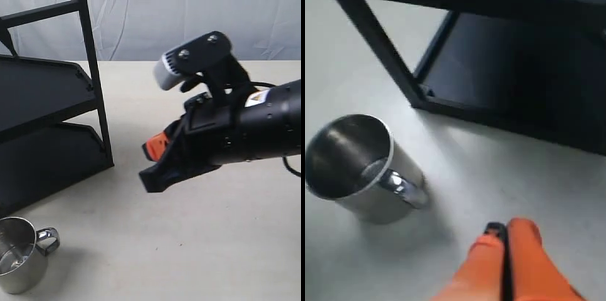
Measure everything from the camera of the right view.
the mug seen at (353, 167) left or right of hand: Left
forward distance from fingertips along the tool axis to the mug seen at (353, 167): 249 mm
